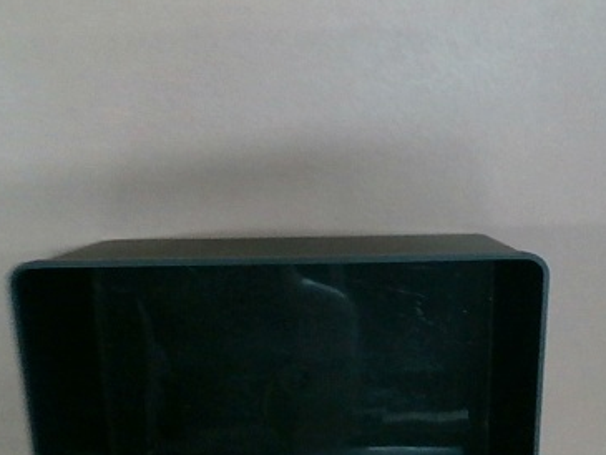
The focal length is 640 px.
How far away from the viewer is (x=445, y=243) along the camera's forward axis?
1.387ft

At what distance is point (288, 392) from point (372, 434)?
0.072 meters

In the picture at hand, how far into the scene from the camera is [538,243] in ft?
1.526

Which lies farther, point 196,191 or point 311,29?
point 196,191

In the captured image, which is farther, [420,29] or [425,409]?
[425,409]

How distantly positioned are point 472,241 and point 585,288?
0.366 feet

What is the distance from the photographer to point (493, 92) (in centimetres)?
44.7

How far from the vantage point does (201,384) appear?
0.487 metres

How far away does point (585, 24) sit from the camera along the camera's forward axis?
0.433 m

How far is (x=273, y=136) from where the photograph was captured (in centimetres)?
46.7

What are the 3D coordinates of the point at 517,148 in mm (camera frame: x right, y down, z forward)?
(155, -57, 453)

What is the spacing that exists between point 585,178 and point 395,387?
0.208 meters

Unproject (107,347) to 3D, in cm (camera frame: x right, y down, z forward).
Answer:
(-14.4, 8.9, 48.5)

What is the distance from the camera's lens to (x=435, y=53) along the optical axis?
1.462 feet

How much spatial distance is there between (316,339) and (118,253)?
153 millimetres

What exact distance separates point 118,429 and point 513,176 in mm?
350

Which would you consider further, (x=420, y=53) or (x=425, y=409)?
(x=425, y=409)

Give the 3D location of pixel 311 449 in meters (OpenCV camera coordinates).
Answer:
(0.007, 0.170, 0.490)

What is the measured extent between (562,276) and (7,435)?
0.456 metres

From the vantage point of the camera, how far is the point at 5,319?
51.2 centimetres

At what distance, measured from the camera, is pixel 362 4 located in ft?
1.455
